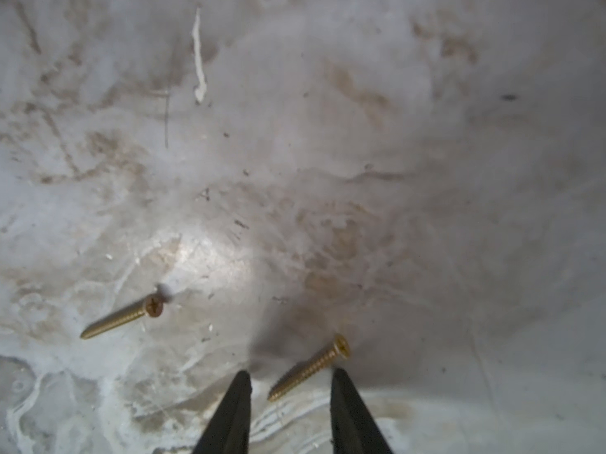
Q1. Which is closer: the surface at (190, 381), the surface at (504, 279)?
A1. the surface at (504, 279)

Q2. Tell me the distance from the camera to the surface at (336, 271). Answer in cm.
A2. 8.4 cm

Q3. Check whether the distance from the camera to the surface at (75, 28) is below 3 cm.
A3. no

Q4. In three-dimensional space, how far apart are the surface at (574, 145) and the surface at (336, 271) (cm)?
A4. 6.4 cm

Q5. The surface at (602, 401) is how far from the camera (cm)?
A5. 9.1 cm

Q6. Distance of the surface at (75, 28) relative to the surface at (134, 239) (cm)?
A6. 5.4 cm

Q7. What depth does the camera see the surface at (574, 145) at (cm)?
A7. 6.8 cm

